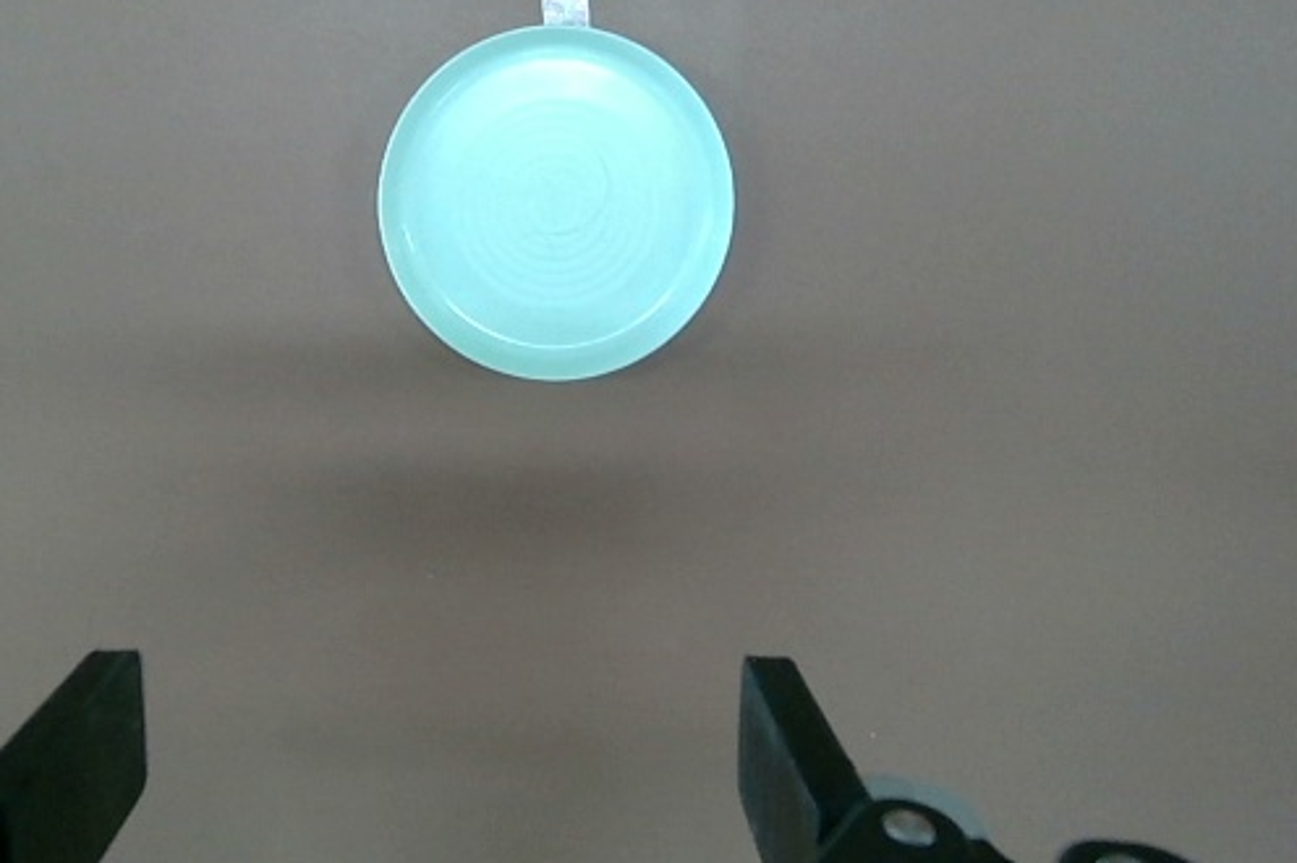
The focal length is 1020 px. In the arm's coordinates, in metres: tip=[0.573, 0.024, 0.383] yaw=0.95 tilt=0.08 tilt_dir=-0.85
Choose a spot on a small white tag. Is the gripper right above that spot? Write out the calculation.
Small white tag: pixel (566, 6)
Going straight down, the gripper lands at: (505, 289)
Error right in the image ≈ 0.035 m
Error up in the image ≈ 0.148 m
Image right, in the arm's axes = (cos(yaw), sin(yaw)) = (cos(0.95), sin(0.95)) = (0.582, 0.813)
Image up, in the arm's axes = (-sin(yaw), cos(yaw)) = (-0.813, 0.582)
Move = error right × image right + error up × image up = 0.035 × (0.582, 0.813) + 0.148 × (-0.813, 0.582) = (-0.100, 0.115) m
New position = tip + move = (0.573, 0.024) + (-0.100, 0.115) = (0.473, 0.139) m
Distance to move = √((-0.100)² + 0.115²) = 0.152 m
Lined up (within 0.02 m)? 0.152 ≥ 0.02, so no
